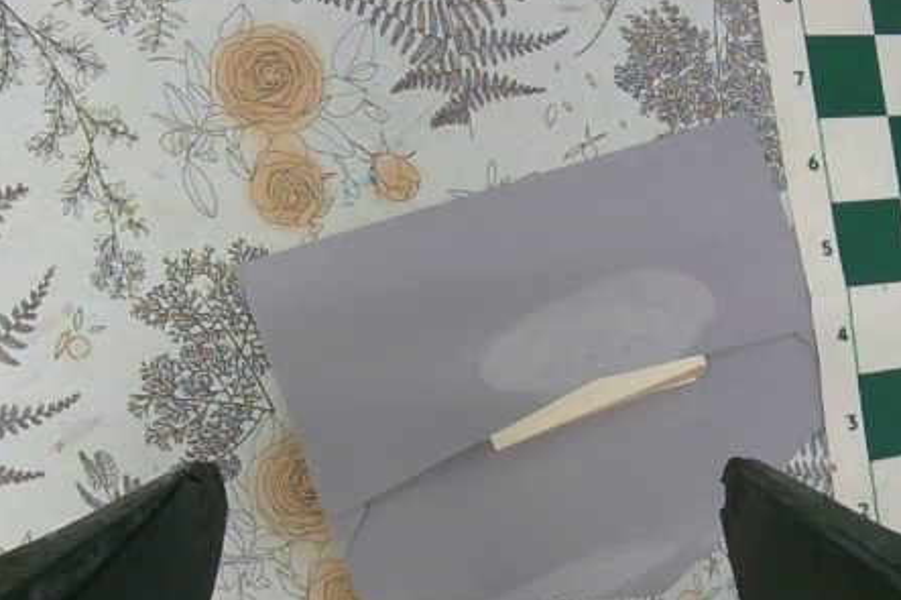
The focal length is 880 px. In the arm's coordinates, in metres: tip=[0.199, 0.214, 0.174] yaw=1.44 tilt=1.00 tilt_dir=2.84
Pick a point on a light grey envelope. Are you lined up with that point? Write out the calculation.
Light grey envelope: at (609, 269)
Spot straight below the gripper: (356, 474)
Gap right in the image ~ 0.099 m
Gap up in the image ~ 0.079 m
Image right, in the arm's axes = (cos(yaw), sin(yaw)) = (cos(1.44), sin(1.44)) = (0.130, 0.991)
Image up, in the arm's axes = (-sin(yaw), cos(yaw)) = (-0.991, 0.130)
Move = gap right * image right + gap up * image up = 0.099 * (0.130, 0.991) + 0.079 * (-0.991, 0.130) = (-0.065, 0.108) m
Target = tip + move = (0.199, 0.214) + (-0.065, 0.108) = (0.134, 0.322) m
Length of the move = sqrt((-0.065)**2 + 0.108**2) = 0.126 m
Lined up (within 0.02 m)? 0.126 >= 0.02, so no
